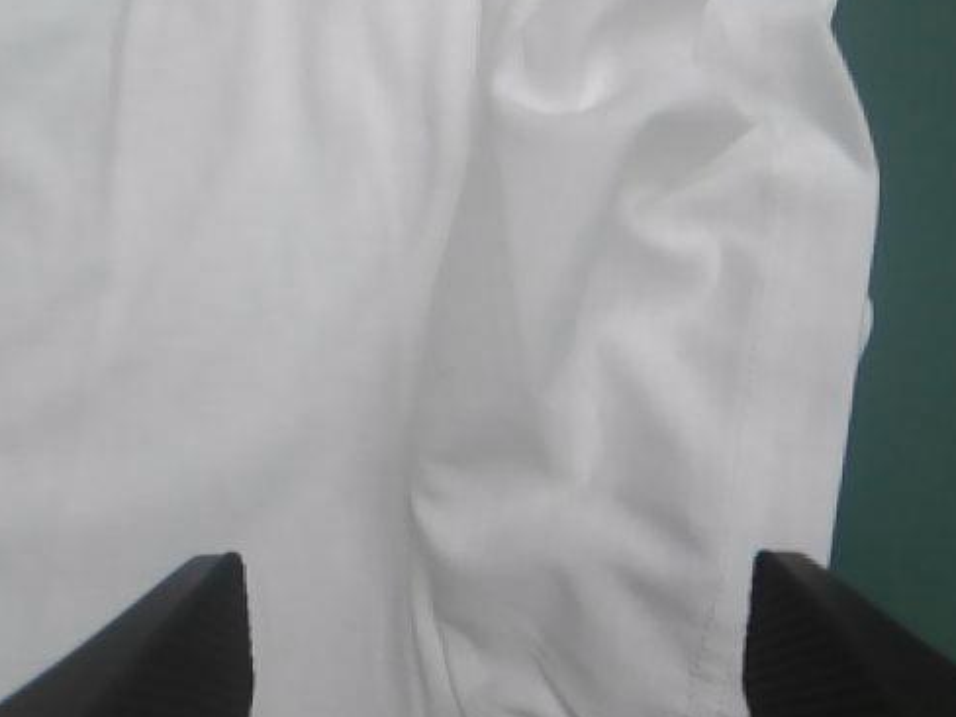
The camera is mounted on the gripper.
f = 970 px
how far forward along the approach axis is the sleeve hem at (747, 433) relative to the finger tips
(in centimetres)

10.3

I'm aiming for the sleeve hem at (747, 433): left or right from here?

right

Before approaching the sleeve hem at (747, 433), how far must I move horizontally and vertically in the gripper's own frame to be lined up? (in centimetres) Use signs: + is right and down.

6.1, 2.1

